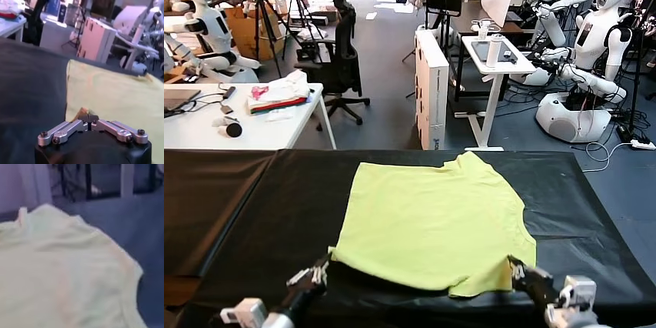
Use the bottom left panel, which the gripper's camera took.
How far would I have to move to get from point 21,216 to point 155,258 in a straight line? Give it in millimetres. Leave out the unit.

287

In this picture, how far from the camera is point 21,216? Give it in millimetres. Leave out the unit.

603

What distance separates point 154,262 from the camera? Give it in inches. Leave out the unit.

17.7

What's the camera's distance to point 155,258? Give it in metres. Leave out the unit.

0.461

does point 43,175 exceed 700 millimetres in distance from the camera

Yes

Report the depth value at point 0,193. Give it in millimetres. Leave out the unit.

3010

